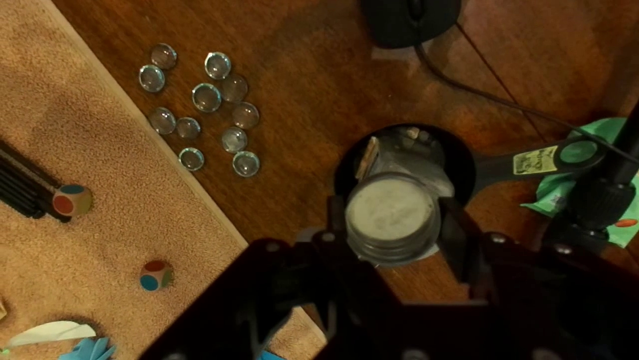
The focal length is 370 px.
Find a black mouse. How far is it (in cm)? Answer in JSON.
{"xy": [412, 22], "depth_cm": 22.5}
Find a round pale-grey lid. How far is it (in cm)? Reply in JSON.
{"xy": [389, 209], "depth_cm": 16.5}
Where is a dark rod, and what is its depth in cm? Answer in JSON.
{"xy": [616, 175], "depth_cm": 22.8}
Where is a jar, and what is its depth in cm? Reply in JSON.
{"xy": [417, 165], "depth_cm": 20.7}
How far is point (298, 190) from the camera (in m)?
0.294
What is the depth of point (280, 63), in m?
0.260
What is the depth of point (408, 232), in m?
0.163
